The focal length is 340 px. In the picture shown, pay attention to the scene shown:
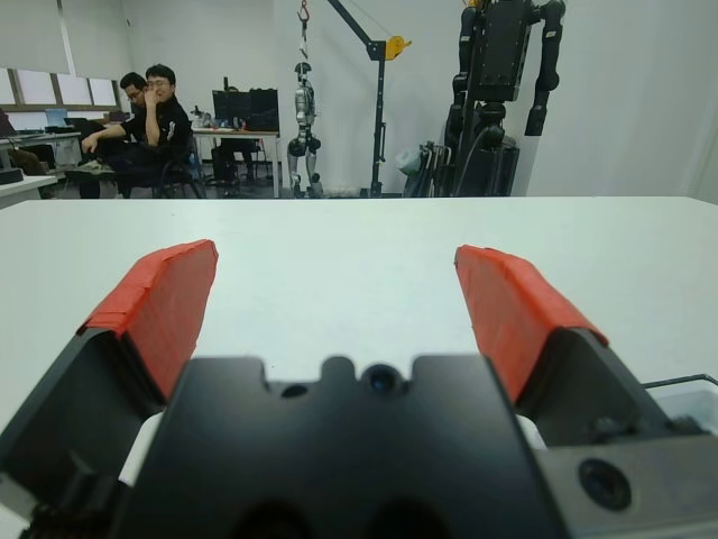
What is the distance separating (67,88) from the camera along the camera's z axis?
362.4cm

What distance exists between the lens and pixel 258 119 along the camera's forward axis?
320.1 centimetres

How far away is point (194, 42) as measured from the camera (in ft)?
13.078

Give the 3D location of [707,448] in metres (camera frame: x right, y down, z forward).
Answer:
(0.055, 0.025, 0.048)

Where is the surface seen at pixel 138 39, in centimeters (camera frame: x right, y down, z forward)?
(-243.4, -296.5, 407.0)

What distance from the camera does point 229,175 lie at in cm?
377.7

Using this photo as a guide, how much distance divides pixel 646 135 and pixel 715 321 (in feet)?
8.509

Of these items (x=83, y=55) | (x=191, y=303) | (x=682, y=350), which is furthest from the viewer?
(x=83, y=55)

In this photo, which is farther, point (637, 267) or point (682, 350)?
point (637, 267)

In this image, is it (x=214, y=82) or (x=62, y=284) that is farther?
(x=214, y=82)

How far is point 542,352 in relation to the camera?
7.8 cm

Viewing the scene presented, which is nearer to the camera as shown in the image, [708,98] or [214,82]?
[708,98]

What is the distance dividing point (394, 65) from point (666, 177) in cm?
202.3

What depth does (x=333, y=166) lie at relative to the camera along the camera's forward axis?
112.61 inches

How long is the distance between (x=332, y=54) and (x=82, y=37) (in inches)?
127.94

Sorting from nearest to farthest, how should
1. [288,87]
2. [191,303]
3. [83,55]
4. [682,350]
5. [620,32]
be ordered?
[191,303] < [682,350] < [620,32] < [288,87] < [83,55]

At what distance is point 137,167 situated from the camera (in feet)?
7.561

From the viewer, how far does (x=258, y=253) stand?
396 mm

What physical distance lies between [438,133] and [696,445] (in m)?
3.032

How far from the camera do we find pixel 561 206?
1.991 feet

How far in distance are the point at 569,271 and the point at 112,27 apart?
556.8 cm

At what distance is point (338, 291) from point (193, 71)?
15.871 ft

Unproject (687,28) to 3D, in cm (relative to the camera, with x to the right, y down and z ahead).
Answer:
(198.6, -144.1, 176.7)
